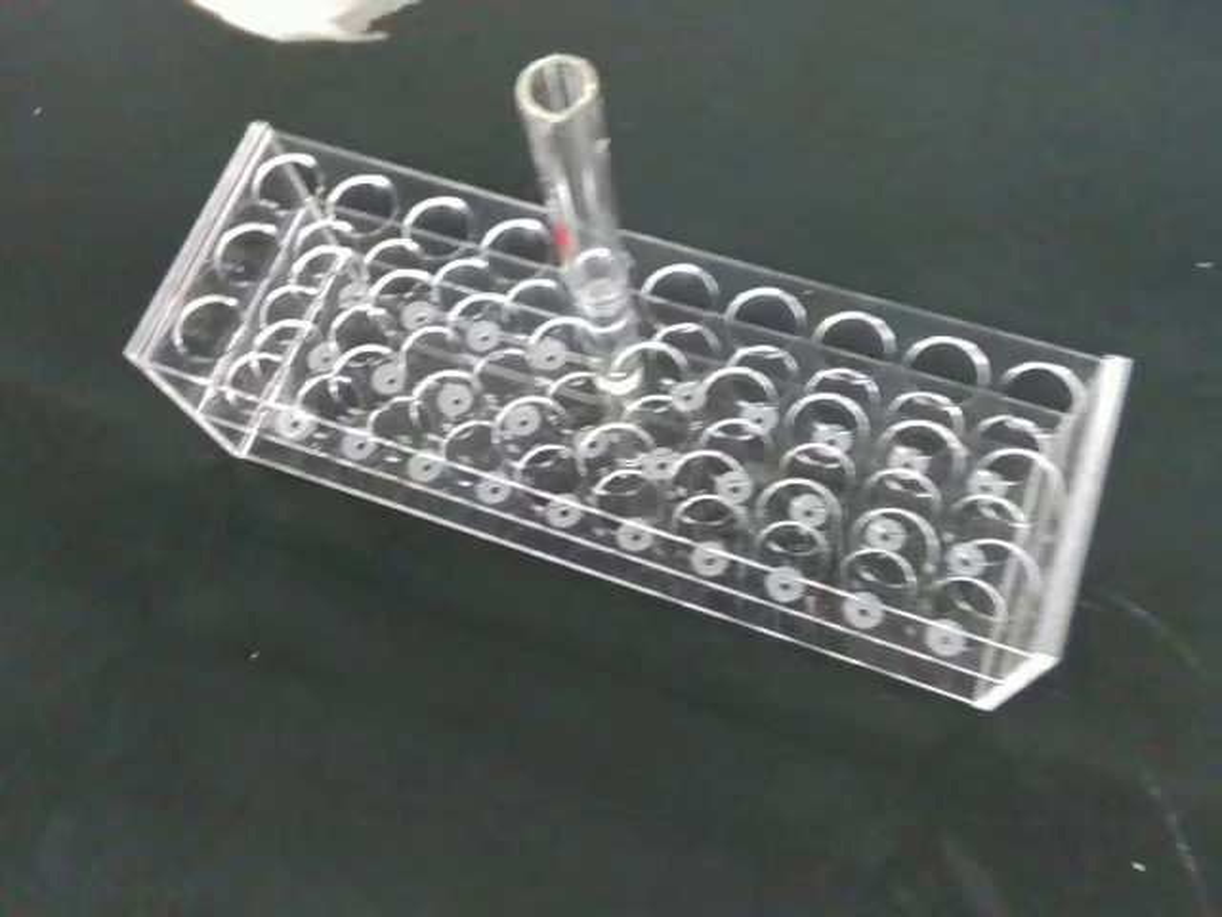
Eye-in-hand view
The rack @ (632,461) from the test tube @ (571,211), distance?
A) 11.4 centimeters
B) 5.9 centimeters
A

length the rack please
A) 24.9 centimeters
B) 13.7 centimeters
A

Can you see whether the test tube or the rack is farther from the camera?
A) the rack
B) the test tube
A

